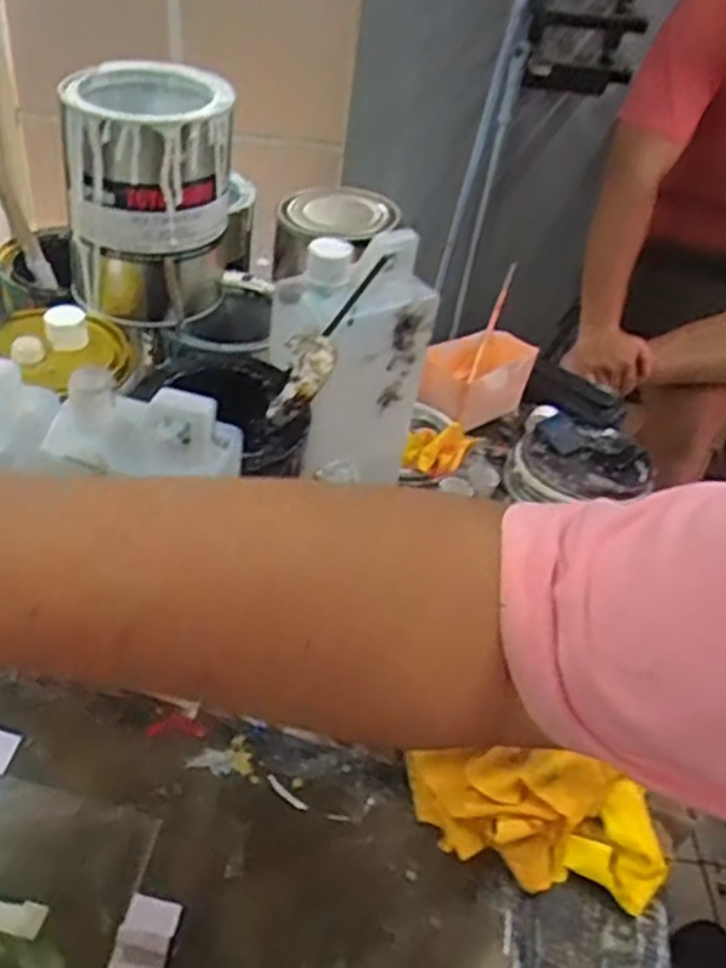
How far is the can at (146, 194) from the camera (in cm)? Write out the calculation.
Endpoints: (146, 60), (146, 326)
Real size ≈ 18.0 cm
Apparent size = 326 - 60 = 266 px
Focal length ≈ 830 px
Depth = focal length × real size / apparent size = 830 × 18.0 / 266 = 56.2 cm
